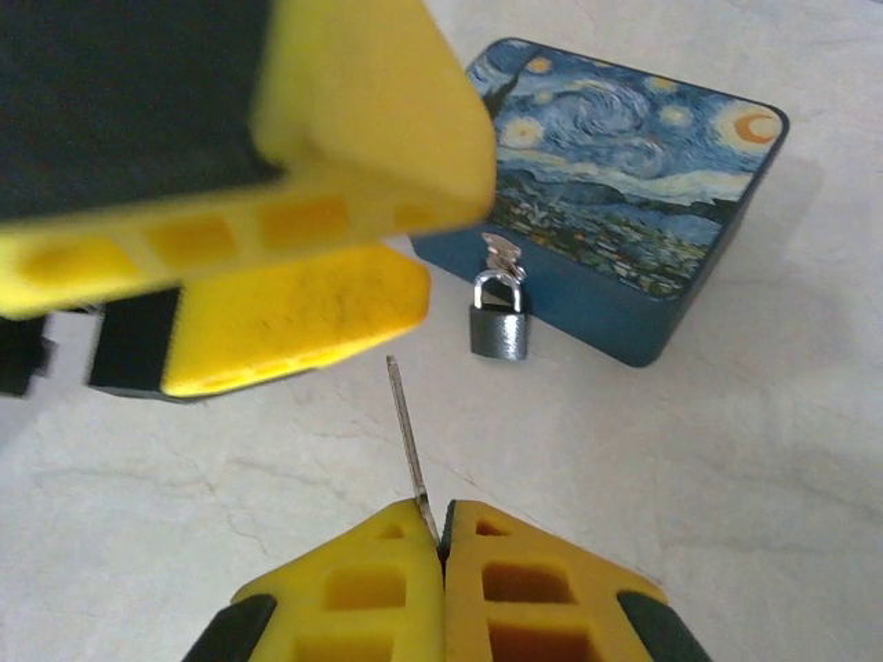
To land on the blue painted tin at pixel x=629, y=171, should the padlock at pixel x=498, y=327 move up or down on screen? up
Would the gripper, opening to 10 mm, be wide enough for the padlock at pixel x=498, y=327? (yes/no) no
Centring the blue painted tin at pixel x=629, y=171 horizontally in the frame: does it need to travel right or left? left
